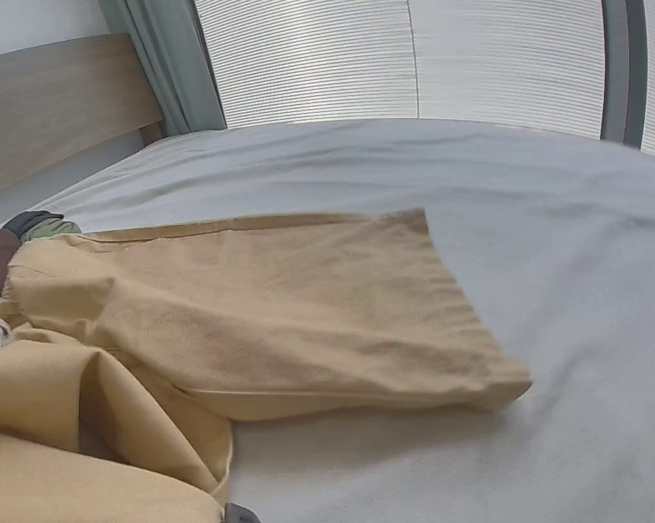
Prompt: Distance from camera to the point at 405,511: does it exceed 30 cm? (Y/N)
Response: N

